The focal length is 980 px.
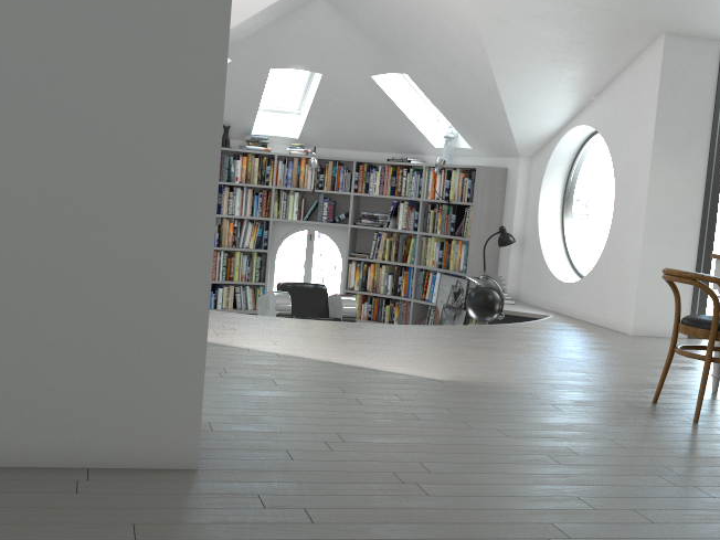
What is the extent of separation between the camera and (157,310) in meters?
3.24

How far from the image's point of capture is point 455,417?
14.7ft

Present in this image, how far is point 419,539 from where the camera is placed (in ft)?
9.34

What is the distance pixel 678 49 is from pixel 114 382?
20.3ft

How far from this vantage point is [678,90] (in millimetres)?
7981

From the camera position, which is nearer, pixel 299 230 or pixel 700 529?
pixel 700 529

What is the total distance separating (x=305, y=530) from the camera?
283cm

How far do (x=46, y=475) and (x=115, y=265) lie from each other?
708 millimetres

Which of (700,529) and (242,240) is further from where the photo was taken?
(242,240)

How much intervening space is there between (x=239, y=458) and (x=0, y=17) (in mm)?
1687

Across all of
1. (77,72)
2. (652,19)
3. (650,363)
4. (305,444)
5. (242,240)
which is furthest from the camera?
(242,240)

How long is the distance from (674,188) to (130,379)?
5.95 metres

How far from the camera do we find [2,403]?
3.14m

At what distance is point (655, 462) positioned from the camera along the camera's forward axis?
3.99 m

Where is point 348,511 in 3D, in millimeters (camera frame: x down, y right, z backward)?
(749, -36, -3028)

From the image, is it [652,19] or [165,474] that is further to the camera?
[652,19]

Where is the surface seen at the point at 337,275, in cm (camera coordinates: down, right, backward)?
(21, -87, -3724)

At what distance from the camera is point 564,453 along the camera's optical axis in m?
4.00

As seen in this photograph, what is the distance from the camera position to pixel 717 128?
8094 mm

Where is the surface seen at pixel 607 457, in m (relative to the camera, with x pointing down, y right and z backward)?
(0.76, 1.00, -3.99)

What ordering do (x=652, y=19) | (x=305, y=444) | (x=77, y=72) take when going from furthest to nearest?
(x=652, y=19) > (x=305, y=444) > (x=77, y=72)

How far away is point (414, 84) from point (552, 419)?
6.81 m

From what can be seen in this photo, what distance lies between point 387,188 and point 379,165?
1.49ft
